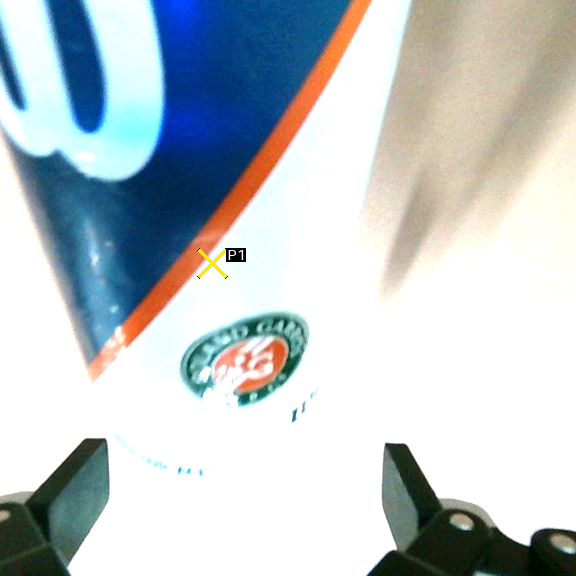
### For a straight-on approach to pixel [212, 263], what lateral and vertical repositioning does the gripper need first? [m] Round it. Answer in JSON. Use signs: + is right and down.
{"right_m": 0.00, "down_m": -0.07}

